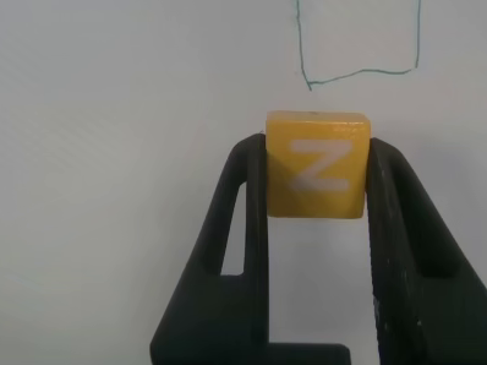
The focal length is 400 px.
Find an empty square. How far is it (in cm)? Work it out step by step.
Location: (359, 11)
Opposite edges: (296, 20), (420, 4)
Size in pixels = sqrt((420 - 296)^2 + (20 - 4)^2) = 125 px
Actual size ≈ 4.9 cm
Depth = focal length * actual size / size in pixels = 400 * 4.9 / 125 = 15.7 cm
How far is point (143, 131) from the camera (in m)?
0.170
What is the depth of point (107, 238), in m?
0.187
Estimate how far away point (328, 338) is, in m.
0.215
